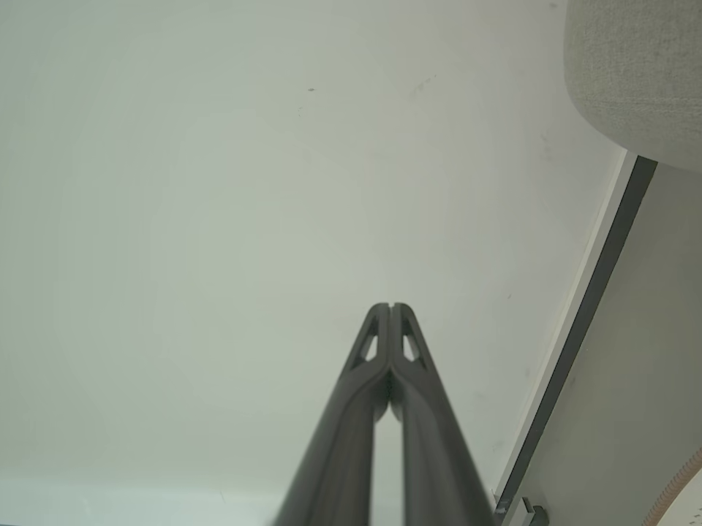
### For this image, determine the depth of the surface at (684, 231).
Its depth is about 506 mm.

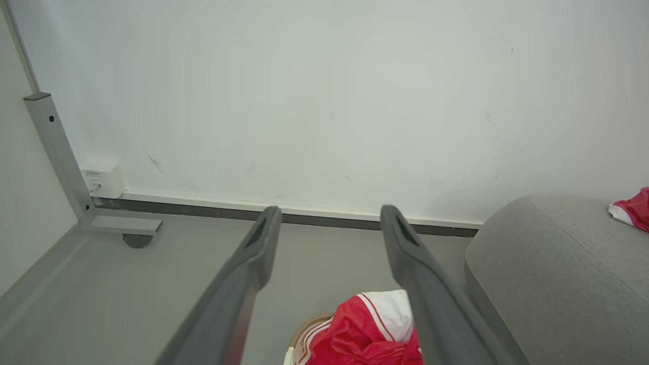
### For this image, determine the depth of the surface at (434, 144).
Its depth is about 716 mm.

